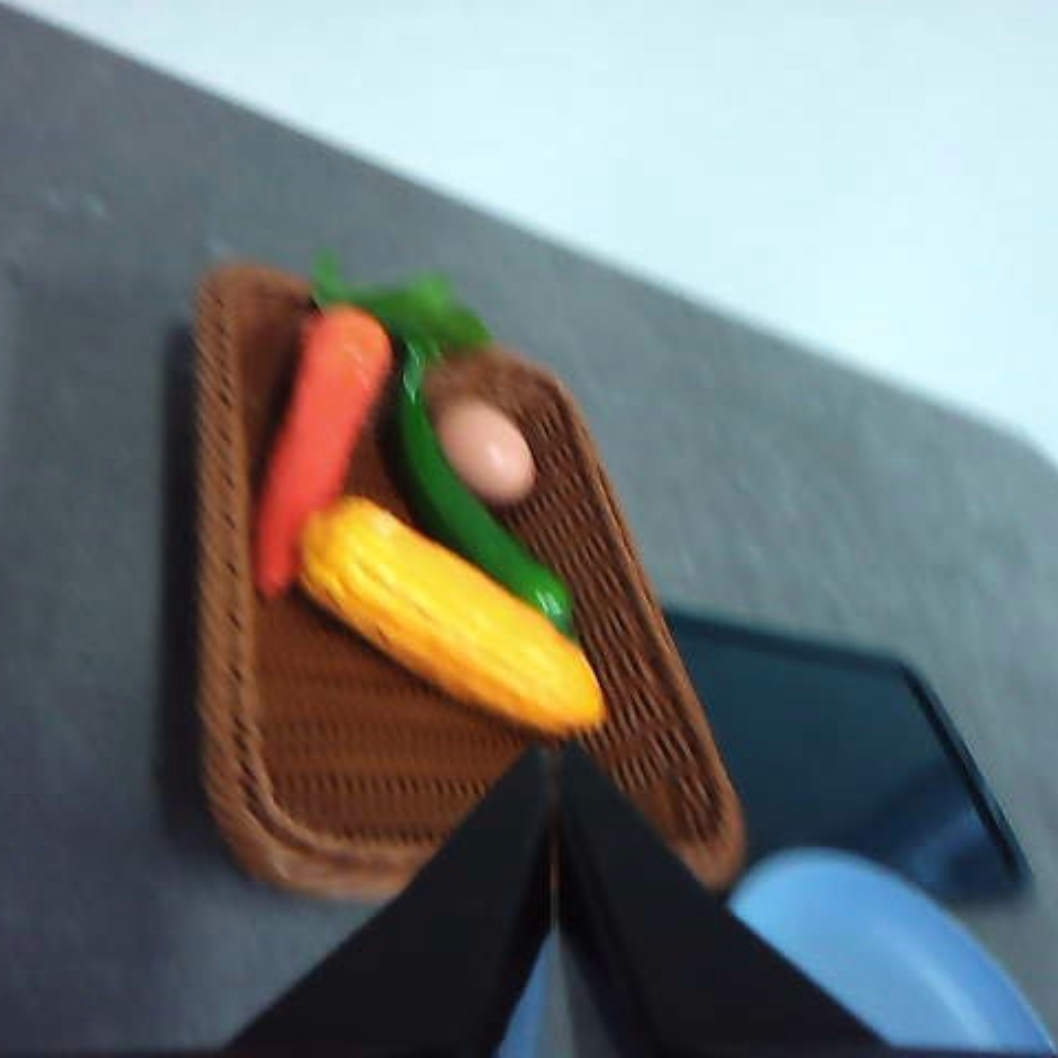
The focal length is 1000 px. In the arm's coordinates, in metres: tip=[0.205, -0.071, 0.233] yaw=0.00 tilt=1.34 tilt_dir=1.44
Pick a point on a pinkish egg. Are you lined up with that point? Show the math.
Pinkish egg: at (488, 452)
Spot straight below the gripper: below the picture
Offset right in the picture ≈ 0.046 m
Offset up in the picture ≈ 0.331 m
Picture right, in the arm's axes = (cos(yaw), sin(yaw)) = (cos(0.00), sin(0.00)) = (1.000, 0.000)
Picture up, in the arm's axes = (-sin(yaw), cos(yaw)) = (0.000, 1.000)
Move = offset right × picture right + offset up × picture up = 0.046 × (1.000, 0.000) + 0.331 × (0.000, 1.000) = (0.046, 0.331) m
Goal = tip + move = (0.205, -0.071) + (0.046, 0.331) = (0.251, 0.260) m
Length of the move = √(0.046² + 0.331²) = 0.334 m
Lined up (within 0.02 m)? 0.334 ≥ 0.02, so no
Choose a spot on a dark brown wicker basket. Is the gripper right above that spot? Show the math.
Dark brown wicker basket: at (344, 761)
Spot straight below the gripper: below the picture
Offset right in the picture ≈ 0.021 m
Offset up in the picture ≈ 0.161 m
Picture right, in the arm's axes = (cos(yaw), sin(yaw)) = (cos(0.00), sin(0.00)) = (1.000, 0.000)
Picture up, in the arm's axes = (-sin(yaw), cos(yaw)) = (0.000, 1.000)
Move = offset right × picture right + offset up × picture up = 0.021 × (1.000, 0.000) + 0.161 × (0.000, 1.000) = (0.021, 0.161) m
Goal = tip + move = (0.205, -0.071) + (0.021, 0.161) = (0.226, 0.090) m
Length of the move = √(0.021² + 0.161²) = 0.162 m
Lined up (within 0.02 m)? 0.162 ≥ 0.02, so no
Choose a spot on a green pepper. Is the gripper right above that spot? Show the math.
Green pepper: at (461, 508)
Spot straight below the gripper: below the picture
Offset right in the picture ≈ 0.041 m
Offset up in the picture ≈ 0.295 m
Picture right, in the arm's axes = (cos(yaw), sin(yaw)) = (cos(0.00), sin(0.00)) = (1.000, 0.000)
Picture up, in the arm's axes = (-sin(yaw), cos(yaw)) = (0.000, 1.000)
Move = offset right × picture right + offset up × picture up = 0.041 × (1.000, 0.000) + 0.295 × (0.000, 1.000) = (0.041, 0.295) m
Goal = tip + move = (0.205, -0.071) + (0.041, 0.295) = (0.246, 0.224) m
Length of the move = √(0.041² + 0.295²) = 0.298 m
Lined up (within 0.02 m)? 0.298 ≥ 0.02, so no
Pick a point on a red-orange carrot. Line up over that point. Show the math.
Red-orange carrot: at (320, 430)
Spot straight below the gripper: below the picture
Offset right in the picture ≈ -0.031 m
Offset up in the picture ≈ 0.278 m
Picture right, in the arm's axes = (cos(yaw), sin(yaw)) = (cos(0.00), sin(0.00)) = (1.000, 0.000)
Picture up, in the arm's axes = (-sin(yaw), cos(yaw)) = (0.000, 1.000)
Move = offset right × picture right + offset up × picture up = -0.031 × (1.000, 0.000) + 0.278 × (0.000, 1.000) = (-0.031, 0.278) m
Goal = tip + move = (0.205, -0.071) + (-0.031, 0.278) = (0.174, 0.207) m
Length of the move = √((-0.031)² + 0.278²) = 0.280 m
Lined up to begin with (within 0.02 m)? 0.280 ≥ 0.02, so no
